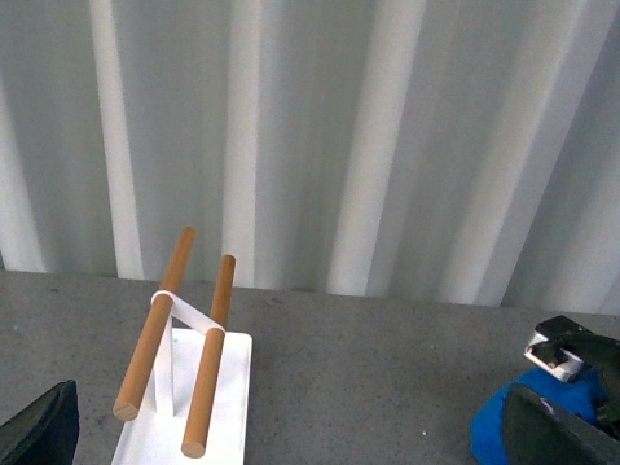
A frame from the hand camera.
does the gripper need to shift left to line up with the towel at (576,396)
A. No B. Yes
A.
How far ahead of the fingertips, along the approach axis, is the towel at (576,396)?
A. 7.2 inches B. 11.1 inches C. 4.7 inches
A.
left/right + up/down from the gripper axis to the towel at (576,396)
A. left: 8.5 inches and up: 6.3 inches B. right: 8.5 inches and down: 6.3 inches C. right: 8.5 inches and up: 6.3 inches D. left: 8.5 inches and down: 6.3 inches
B.
